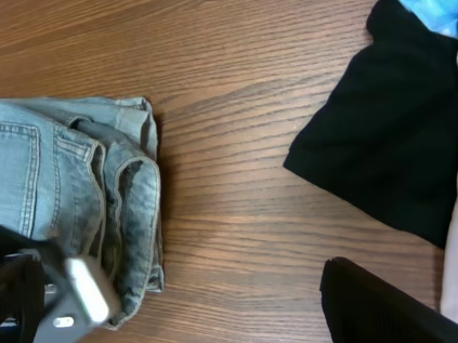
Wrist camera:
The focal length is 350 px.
In this image, the black garment at pixel x=376, y=147 sits on the gripper's right.
To line the gripper up with the denim at pixel x=51, y=170, it needs to move 5.0 inches left.
